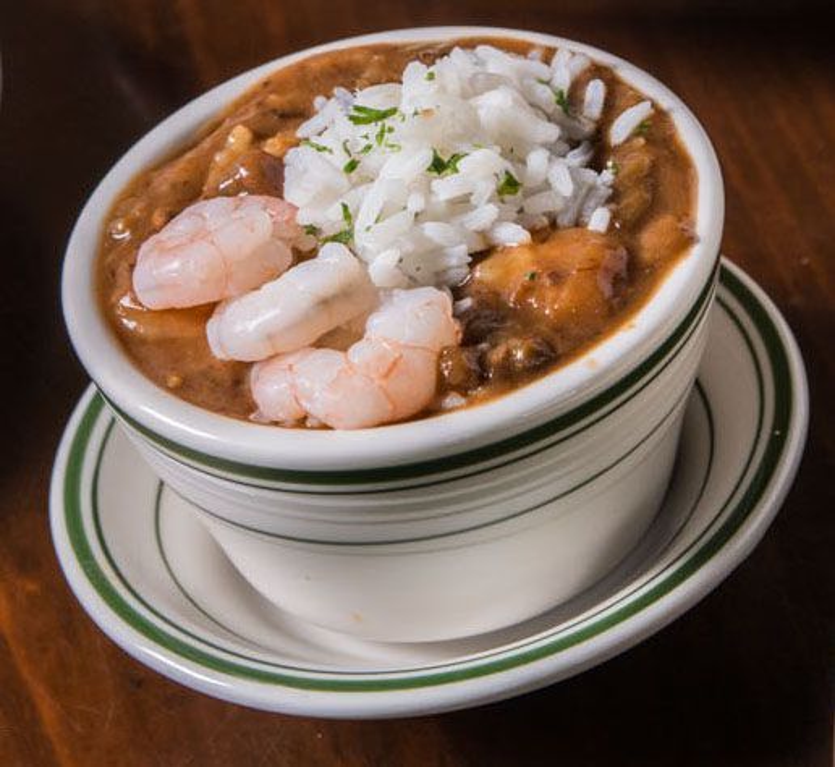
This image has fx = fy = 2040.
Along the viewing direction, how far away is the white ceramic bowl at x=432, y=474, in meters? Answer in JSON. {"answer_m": 0.312}
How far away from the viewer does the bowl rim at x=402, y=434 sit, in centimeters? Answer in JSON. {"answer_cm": 30.9}
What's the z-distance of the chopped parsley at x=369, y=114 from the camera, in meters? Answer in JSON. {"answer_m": 0.352}
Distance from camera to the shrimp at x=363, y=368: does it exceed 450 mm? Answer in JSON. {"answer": false}
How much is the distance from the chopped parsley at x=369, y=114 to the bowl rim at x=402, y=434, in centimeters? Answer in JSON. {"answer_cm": 6.9}
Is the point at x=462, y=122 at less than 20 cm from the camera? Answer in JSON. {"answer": false}
